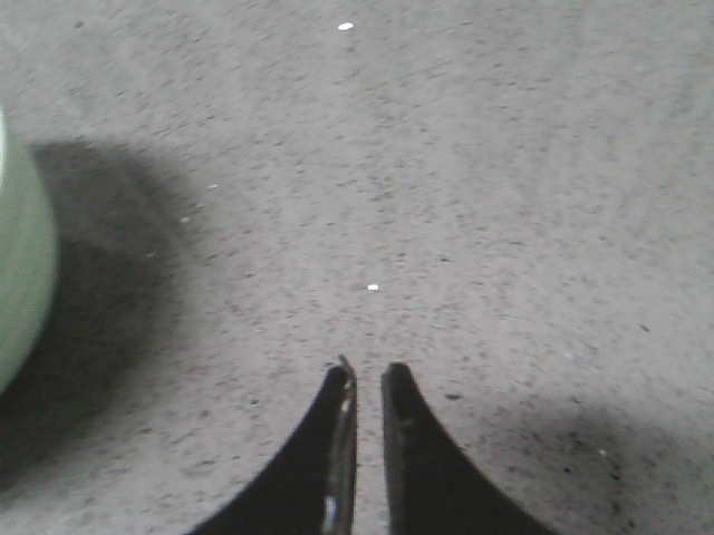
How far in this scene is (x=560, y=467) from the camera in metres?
0.211

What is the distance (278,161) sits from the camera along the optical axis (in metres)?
0.303

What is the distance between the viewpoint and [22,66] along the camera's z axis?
1.196ft

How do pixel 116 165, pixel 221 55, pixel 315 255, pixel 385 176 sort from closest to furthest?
1. pixel 315 255
2. pixel 385 176
3. pixel 116 165
4. pixel 221 55

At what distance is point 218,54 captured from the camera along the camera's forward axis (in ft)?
1.159

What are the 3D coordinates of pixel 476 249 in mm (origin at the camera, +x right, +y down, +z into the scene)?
(56, -3, 263)

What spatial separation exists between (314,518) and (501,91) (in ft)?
0.954

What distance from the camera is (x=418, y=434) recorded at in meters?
0.084

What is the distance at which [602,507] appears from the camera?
0.202m

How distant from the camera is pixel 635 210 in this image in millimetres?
266

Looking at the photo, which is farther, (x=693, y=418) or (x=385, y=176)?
(x=385, y=176)

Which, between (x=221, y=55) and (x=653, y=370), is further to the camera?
(x=221, y=55)

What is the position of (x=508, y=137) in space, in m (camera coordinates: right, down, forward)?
(0.079, -0.064, 0.296)

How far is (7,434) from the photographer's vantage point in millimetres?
238

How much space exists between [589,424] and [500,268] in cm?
7.6

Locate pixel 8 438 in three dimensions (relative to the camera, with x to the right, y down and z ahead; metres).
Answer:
(-0.152, 0.079, 0.237)

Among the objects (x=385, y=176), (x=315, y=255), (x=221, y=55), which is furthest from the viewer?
(x=221, y=55)

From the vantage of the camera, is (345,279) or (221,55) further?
(221,55)

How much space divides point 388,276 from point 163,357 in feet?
0.360

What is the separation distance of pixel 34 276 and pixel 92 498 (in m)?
0.093

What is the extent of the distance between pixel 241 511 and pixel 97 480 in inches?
7.57

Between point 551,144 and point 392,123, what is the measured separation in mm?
87

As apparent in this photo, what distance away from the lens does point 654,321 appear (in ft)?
0.775
